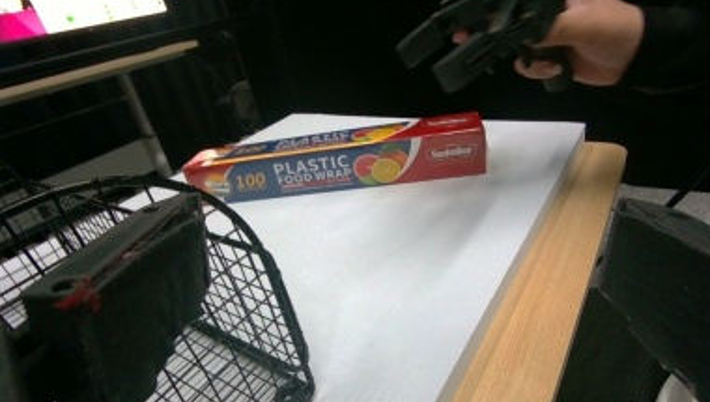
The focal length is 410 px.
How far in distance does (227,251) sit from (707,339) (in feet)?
1.241

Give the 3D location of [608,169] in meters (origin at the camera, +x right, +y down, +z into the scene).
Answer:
(0.267, -0.033, 0.417)

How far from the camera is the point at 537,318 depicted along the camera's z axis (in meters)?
0.268

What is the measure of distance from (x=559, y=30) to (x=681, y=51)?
10.1cm

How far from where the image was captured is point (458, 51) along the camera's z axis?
0.280m

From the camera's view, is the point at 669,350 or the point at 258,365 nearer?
the point at 669,350

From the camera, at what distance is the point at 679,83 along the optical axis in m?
0.312

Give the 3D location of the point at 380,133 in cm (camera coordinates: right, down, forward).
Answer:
(2.8, -7.4, 44.5)

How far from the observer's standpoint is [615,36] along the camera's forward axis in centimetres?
29.9

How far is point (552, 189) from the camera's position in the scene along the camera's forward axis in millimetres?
379

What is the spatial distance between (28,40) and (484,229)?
6.003 ft

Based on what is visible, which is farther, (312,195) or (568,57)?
(312,195)

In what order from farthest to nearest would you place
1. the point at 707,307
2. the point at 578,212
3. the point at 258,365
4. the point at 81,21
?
the point at 81,21 > the point at 578,212 > the point at 258,365 > the point at 707,307

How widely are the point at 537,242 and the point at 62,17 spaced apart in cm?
186.4

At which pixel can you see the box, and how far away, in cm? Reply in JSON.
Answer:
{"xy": [344, 159], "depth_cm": 44.3}

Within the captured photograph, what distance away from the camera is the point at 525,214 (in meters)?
0.353

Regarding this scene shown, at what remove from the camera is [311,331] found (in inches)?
11.07

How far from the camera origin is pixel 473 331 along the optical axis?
0.835 feet
